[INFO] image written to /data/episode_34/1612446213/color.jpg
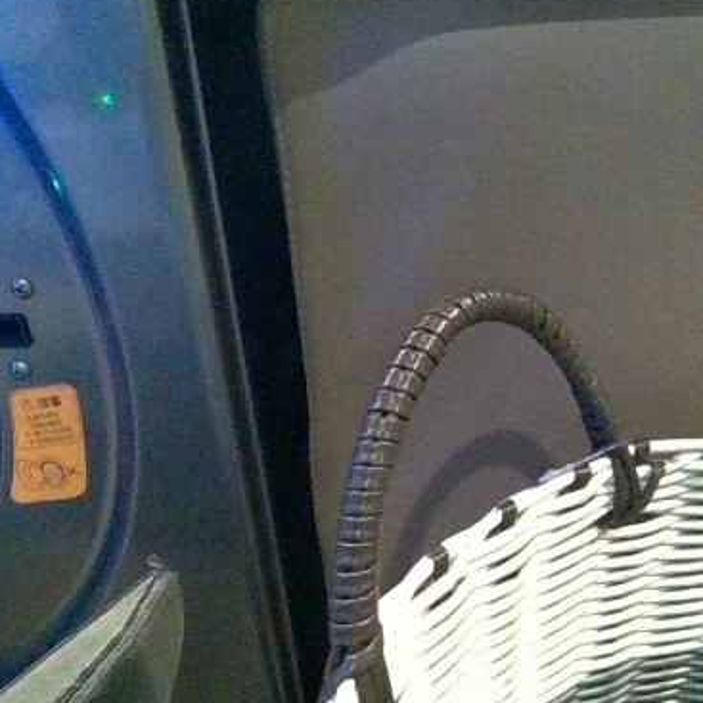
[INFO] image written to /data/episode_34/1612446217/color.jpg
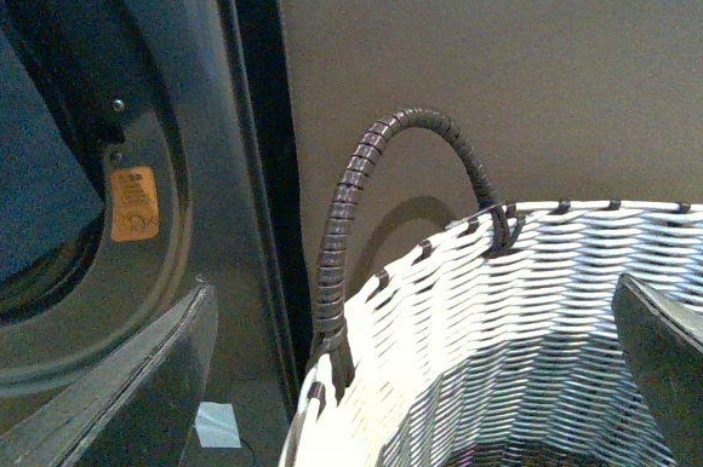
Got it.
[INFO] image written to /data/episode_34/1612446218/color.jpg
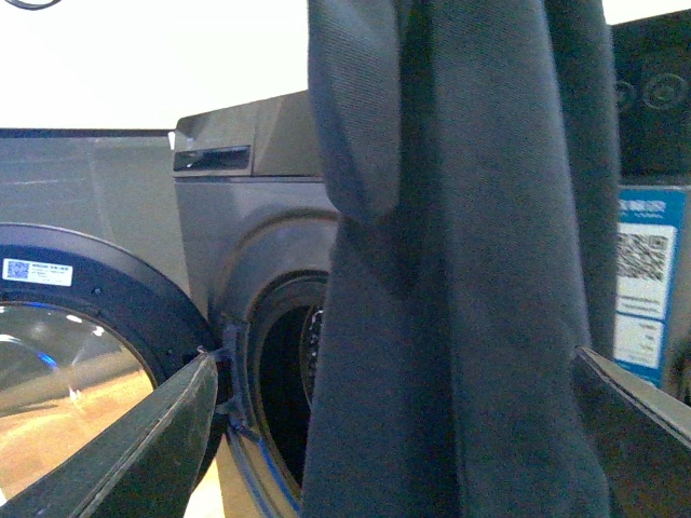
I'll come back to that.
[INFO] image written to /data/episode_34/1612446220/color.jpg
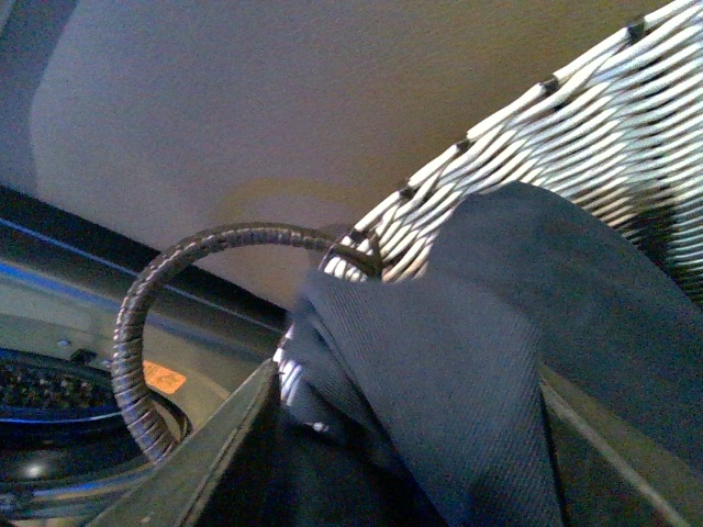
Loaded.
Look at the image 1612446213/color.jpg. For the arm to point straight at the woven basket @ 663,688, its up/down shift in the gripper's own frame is twenty-three centimetres down.
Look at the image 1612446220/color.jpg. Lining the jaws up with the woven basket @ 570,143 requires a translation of ten centimetres to the right and two centimetres up.
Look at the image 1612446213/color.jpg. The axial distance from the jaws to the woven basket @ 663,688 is seventeen centimetres.
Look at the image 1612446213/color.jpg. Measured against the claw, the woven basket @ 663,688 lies right.
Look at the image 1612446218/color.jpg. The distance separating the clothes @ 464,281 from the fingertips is eight centimetres.
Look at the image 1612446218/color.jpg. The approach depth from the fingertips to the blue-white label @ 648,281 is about twelve centimetres.
